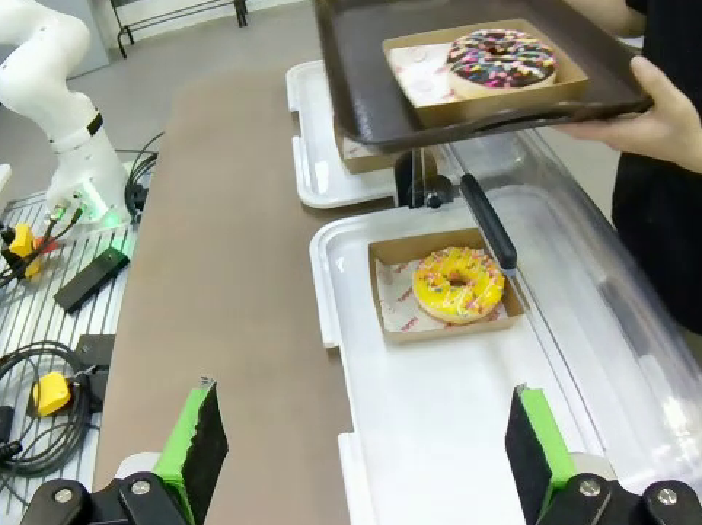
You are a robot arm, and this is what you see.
farther one between the spot at (x=421, y=483) and the spot at (x=230, y=111): spot at (x=230, y=111)
the spot at (x=184, y=346) to the spot at (x=306, y=31) dist (centimeters): 332
farthest of the spot at (x=144, y=323) and the spot at (x=102, y=191): spot at (x=102, y=191)
